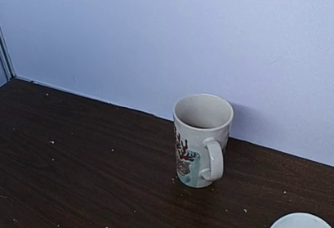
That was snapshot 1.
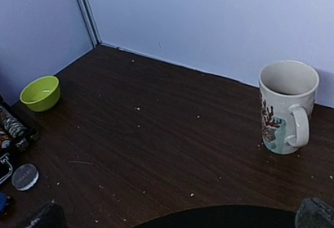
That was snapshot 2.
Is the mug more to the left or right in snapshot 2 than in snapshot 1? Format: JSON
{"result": "right"}
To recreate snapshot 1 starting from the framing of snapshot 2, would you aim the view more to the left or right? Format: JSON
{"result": "right"}
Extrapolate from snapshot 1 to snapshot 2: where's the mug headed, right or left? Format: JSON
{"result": "right"}
